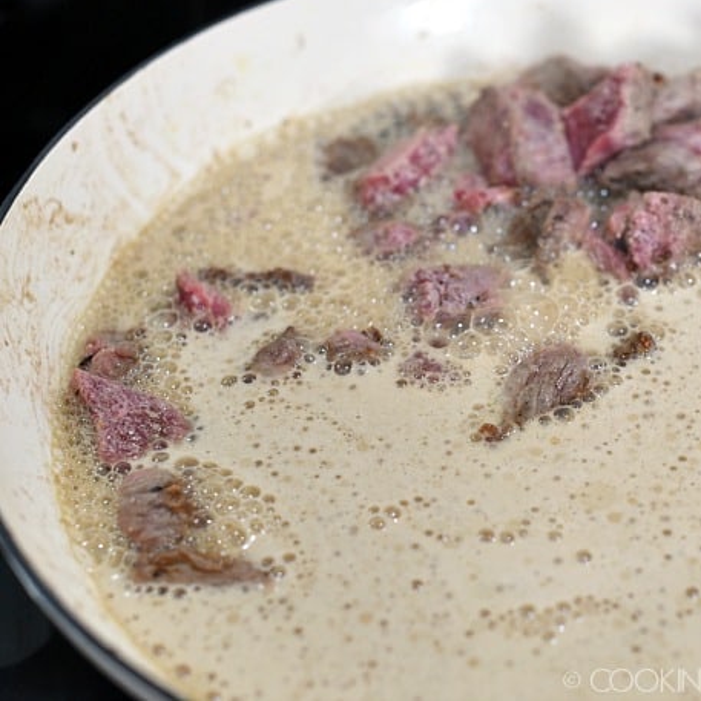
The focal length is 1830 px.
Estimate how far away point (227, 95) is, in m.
0.533
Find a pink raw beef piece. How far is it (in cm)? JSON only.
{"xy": [126, 417], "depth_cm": 43.9}
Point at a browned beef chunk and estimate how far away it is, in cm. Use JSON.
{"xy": [169, 531], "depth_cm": 41.6}
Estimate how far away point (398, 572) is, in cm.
41.2
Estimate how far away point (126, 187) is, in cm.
50.3
